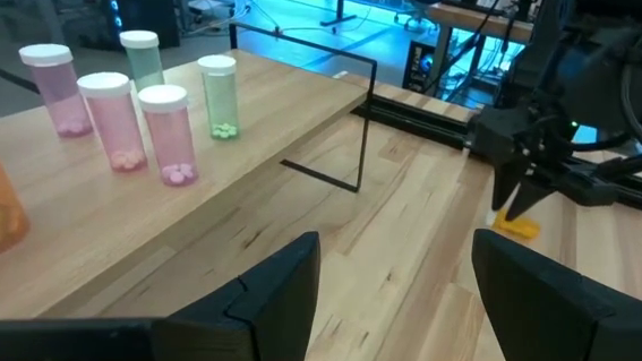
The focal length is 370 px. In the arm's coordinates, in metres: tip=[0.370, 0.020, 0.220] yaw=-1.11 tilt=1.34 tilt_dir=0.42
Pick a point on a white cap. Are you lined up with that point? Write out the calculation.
White cap: pixel (40, 54)
Going straight down, the gripper lands: below the picture
Offset right in the picture: about -0.223 m
Offset up in the picture: about 0.165 m
Picture right, in the arm's axes = (cos(yaw), sin(yaw)) = (cos(-1.11), sin(-1.11)) = (0.445, -0.896)
Picture up, in the arm's axes = (-sin(yaw), cos(yaw)) = (0.896, 0.445)
Move = offset right * picture right + offset up * picture up = -0.223 * (0.445, -0.896) + 0.165 * (0.896, 0.445) = (0.049, 0.273) m
Goal = tip + move = (0.370, 0.020) + (0.049, 0.273) = (0.419, 0.293) m
Distance to move = sqrt(0.049^2 + 0.273^2) = 0.277 m
Lined up (within 0.02 m)? 0.277 >= 0.02, so no
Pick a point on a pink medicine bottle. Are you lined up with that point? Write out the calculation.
Pink medicine bottle: pixel (163, 99)
Going straight down, the gripper lands: below the picture
Offset right in the picture: about -0.124 m
Offset up in the picture: about 0.123 m
Picture right, in the arm's axes = (cos(yaw), sin(yaw)) = (cos(-1.11), sin(-1.11)) = (0.445, -0.896)
Picture up, in the arm's axes = (-sin(yaw), cos(yaw)) = (0.896, 0.445)
Move = offset right * picture right + offset up * picture up = -0.124 * (0.445, -0.896) + 0.123 * (0.896, 0.445) = (0.055, 0.166) m
Goal = tip + move = (0.370, 0.020) + (0.055, 0.166) = (0.425, 0.186) m
Distance to move = sqrt(0.055^2 + 0.166^2) = 0.175 m
Lined up (within 0.02 m)? 0.175 >= 0.02, so no
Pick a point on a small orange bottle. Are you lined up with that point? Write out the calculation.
Small orange bottle: pixel (13, 223)
Going straight down, the gripper lands: below the picture
Offset right in the picture: about -0.183 m
Offset up in the picture: about 0.065 m
Picture right, in the arm's axes = (cos(yaw), sin(yaw)) = (cos(-1.11), sin(-1.11)) = (0.445, -0.896)
Picture up, in the arm's axes = (-sin(yaw), cos(yaw)) = (0.896, 0.445)
Move = offset right * picture right + offset up * picture up = -0.183 * (0.445, -0.896) + 0.065 * (0.896, 0.445) = (-0.023, 0.193) m
Goal = tip + move = (0.370, 0.020) + (-0.023, 0.193) = (0.347, 0.213) m
Distance to move = sqrt((-0.023)^2 + 0.193^2) = 0.194 m
Lined up (within 0.02 m)? 0.194 >= 0.02, so no
